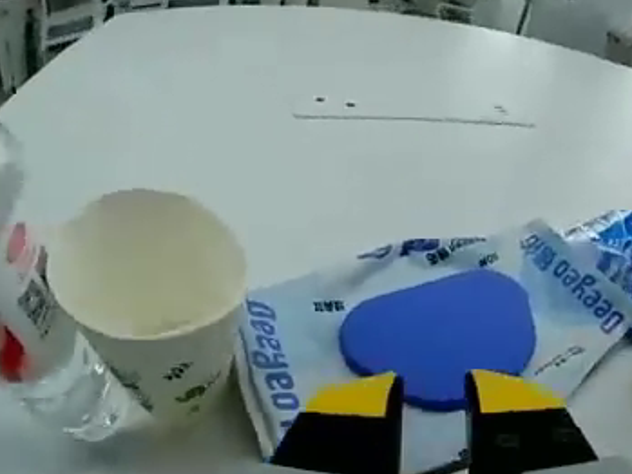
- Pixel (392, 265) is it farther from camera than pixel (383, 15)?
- no
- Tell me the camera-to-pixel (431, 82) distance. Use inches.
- 18.4 inches
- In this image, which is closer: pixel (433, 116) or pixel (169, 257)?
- pixel (169, 257)
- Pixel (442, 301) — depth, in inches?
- 7.6 inches
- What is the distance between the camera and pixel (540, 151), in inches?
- 13.8 inches
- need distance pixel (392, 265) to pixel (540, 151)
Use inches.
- 10.3 inches
